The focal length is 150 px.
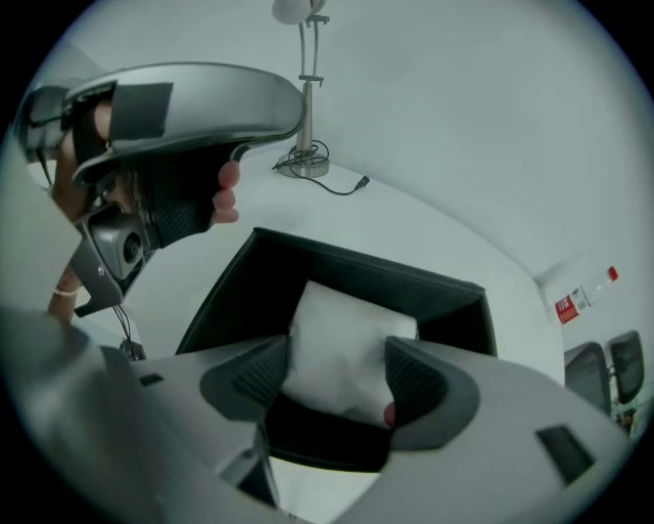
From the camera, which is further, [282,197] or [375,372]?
[282,197]

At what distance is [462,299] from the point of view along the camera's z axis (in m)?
0.10

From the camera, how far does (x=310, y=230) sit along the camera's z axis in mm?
261

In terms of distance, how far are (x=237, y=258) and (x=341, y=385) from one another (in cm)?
11.0

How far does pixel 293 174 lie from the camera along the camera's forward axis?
1.202 ft

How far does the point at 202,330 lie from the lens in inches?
2.88

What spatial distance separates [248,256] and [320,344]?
8.0cm

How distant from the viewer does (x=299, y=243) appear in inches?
4.23

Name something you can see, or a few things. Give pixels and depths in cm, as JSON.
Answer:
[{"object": "box", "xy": [347, 269], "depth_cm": 11.1}]

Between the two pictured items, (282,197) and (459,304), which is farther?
(282,197)

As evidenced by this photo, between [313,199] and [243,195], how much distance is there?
0.16 metres

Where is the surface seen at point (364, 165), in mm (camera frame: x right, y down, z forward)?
(108, -301, 436)

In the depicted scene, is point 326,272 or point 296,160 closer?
point 326,272

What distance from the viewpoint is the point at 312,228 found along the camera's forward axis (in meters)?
0.26

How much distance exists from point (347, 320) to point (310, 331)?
2.7 cm

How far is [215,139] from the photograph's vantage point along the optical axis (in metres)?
0.04

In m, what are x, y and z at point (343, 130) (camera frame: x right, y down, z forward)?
(0.043, -0.407, 0.397)

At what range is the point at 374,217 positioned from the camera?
0.30 metres
